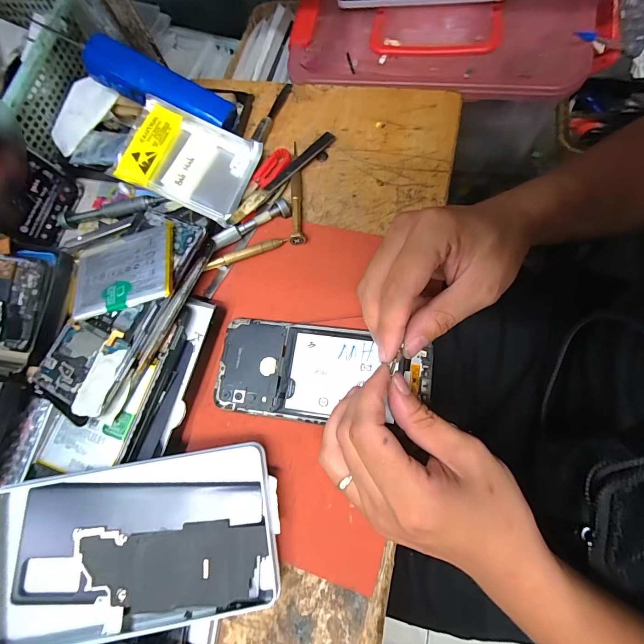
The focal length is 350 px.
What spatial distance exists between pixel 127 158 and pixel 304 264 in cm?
17.5

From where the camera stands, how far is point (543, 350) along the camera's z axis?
14.95 inches

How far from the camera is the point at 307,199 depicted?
1.055 ft

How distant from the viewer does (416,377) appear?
0.852 ft

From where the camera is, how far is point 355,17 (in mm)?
411

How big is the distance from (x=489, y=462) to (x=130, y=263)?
282 millimetres

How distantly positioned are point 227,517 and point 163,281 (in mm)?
173

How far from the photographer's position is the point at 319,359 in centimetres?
26.9

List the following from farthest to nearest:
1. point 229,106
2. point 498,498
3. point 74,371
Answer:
point 229,106 > point 74,371 > point 498,498

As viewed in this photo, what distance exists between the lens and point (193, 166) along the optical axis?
1.027ft

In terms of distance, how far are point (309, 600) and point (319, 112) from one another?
0.407 m

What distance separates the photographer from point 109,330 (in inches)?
10.46

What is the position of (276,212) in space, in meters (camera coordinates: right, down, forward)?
(-0.040, -0.096, 0.310)

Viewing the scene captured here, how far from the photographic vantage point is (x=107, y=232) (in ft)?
1.067

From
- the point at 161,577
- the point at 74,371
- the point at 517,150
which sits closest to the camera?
the point at 161,577

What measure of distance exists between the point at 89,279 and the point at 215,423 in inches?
5.96

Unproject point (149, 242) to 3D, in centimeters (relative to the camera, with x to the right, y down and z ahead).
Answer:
(-13.4, -6.2, 27.5)

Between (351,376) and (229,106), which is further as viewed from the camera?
(229,106)

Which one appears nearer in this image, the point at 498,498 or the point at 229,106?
the point at 498,498

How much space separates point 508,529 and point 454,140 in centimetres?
30.3

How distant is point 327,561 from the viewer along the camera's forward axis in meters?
0.240

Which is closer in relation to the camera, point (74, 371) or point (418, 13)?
point (74, 371)

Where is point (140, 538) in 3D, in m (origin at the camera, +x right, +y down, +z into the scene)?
(-0.120, 0.143, 0.234)
